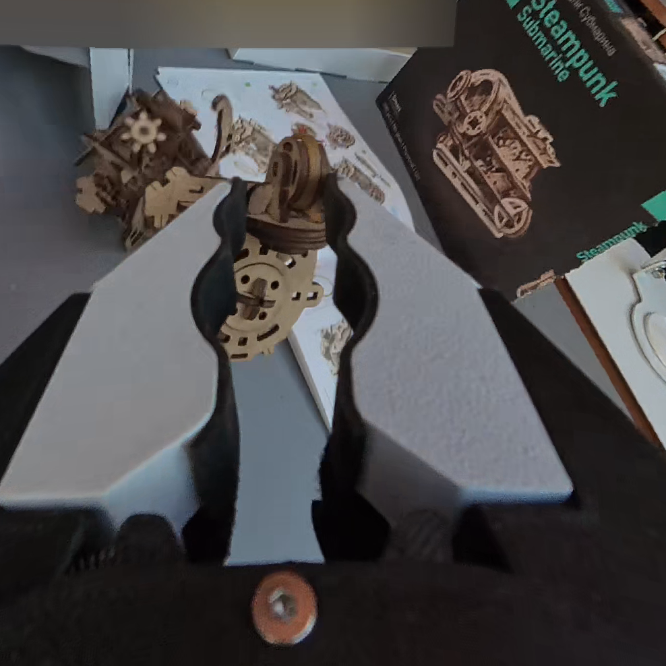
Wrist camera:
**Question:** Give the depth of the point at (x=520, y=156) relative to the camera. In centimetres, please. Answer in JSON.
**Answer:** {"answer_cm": 33.4}

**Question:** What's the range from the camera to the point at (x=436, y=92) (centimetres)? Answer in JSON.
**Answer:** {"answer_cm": 37.8}

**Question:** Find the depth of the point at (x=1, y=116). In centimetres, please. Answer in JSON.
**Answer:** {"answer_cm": 24.5}

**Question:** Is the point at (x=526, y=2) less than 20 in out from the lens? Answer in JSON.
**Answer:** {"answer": true}

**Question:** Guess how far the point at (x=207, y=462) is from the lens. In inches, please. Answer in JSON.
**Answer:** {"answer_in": 3.0}

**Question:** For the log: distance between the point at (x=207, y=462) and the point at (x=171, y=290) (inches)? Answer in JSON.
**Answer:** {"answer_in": 1.3}

